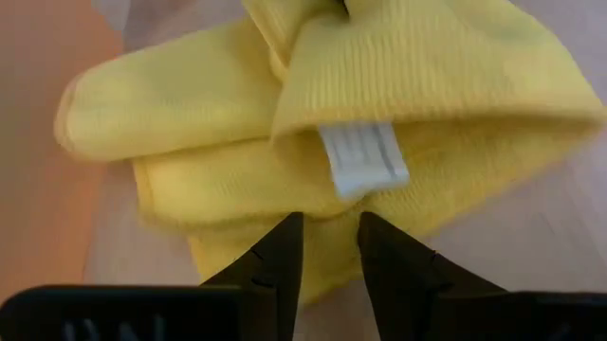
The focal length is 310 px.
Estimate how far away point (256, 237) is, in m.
0.117
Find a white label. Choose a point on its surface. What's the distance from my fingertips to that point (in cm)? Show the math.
Where the fingertips would meet: at (334, 226), depth ≈ 11.0 cm
White label: at (363, 158), depth ≈ 10.1 cm
Forward = object depth − fingertip depth = 10.1 − 11.0 = -0.9 cm
Right of the fingertips ≈ 0.9 cm
Down from the fingertips ≈ -2.4 cm
Distance = √(forward² + right² + down²) = √((-0.9)² + 0.9² + (-2.4)²) = 2.7 cm
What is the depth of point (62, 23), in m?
0.139
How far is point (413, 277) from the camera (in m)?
0.064
